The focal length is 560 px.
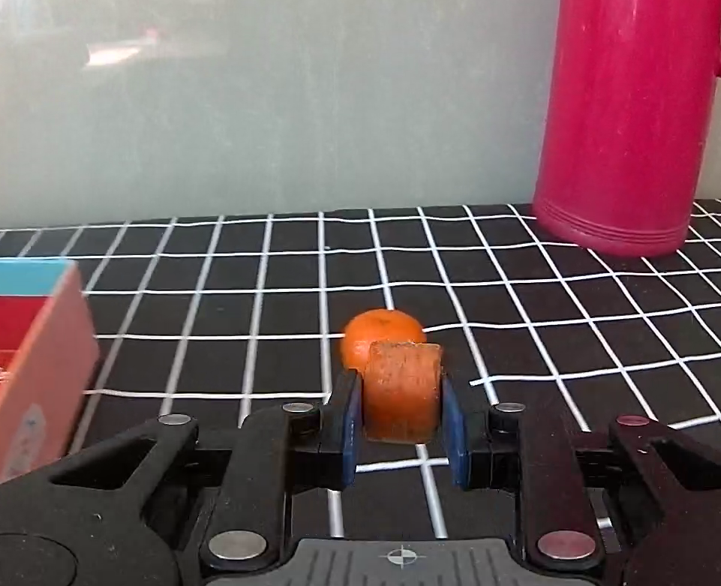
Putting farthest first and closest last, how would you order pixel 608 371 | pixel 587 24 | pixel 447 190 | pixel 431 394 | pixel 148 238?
pixel 447 190, pixel 148 238, pixel 587 24, pixel 608 371, pixel 431 394

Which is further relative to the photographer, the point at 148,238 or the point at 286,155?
the point at 286,155

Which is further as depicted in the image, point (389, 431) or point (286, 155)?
point (286, 155)

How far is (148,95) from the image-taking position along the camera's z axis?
0.414 m

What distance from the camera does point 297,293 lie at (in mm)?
343

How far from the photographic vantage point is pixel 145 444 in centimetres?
9.0

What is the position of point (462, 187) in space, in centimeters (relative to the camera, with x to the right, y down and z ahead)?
(8.9, -9.2, 47.7)

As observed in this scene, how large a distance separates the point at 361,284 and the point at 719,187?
41.4 cm

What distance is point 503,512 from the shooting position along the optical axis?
0.674 ft

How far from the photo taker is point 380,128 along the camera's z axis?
446 mm

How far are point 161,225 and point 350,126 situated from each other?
0.563ft

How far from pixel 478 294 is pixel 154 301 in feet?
0.657

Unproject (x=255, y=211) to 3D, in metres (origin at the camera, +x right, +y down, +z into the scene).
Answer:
(-0.091, -0.069, 0.473)

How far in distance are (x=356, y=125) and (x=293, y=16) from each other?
0.341 feet

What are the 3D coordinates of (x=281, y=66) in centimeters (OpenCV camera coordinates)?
(-6.4, -17.7, 41.4)

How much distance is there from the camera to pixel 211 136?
438 millimetres

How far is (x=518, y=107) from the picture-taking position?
1.458 ft

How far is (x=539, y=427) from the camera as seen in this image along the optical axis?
9.2 cm

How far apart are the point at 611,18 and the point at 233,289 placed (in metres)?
0.307

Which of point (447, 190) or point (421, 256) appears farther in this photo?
point (447, 190)

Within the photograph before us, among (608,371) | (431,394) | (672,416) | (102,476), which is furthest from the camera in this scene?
(608,371)

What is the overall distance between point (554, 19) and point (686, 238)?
214 mm

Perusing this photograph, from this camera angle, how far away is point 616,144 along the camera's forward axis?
0.355 meters
